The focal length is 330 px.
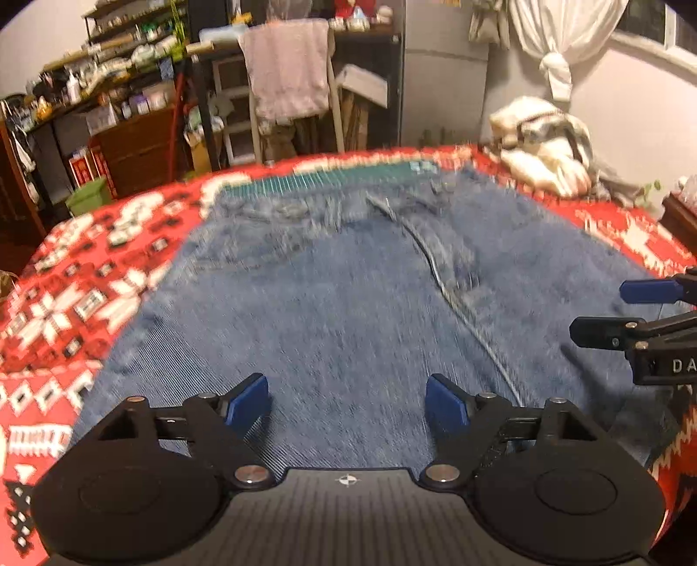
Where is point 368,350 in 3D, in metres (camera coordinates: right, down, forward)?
(0.012, 0.028, 0.188)

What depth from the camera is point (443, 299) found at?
210 millimetres

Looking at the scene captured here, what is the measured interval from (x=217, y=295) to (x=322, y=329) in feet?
0.281

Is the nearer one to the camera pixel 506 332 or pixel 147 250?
pixel 506 332

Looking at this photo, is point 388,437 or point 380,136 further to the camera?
point 380,136

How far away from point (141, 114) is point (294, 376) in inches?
67.84

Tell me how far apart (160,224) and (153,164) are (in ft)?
4.785

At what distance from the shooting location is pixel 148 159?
133.7cm

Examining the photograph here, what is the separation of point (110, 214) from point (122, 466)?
470 mm

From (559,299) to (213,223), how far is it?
0.314 m

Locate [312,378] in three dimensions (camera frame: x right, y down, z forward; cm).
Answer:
(-2.0, 4.2, 17.7)

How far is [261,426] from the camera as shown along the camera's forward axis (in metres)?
0.156

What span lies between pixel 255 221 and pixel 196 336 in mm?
136

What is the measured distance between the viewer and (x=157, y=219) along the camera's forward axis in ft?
1.116

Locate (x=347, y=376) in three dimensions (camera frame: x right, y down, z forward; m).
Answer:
(-0.001, 0.041, 0.177)

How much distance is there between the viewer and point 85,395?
167 mm

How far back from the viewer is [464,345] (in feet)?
0.602

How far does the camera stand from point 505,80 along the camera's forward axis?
1.281 metres

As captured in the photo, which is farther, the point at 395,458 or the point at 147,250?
the point at 147,250

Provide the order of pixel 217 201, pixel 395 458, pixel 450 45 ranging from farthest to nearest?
pixel 450 45 → pixel 217 201 → pixel 395 458

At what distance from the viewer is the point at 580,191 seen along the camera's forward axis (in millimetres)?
354

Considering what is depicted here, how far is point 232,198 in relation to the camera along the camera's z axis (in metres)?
0.325

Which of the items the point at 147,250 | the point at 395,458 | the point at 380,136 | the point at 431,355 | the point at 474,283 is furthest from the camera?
the point at 380,136
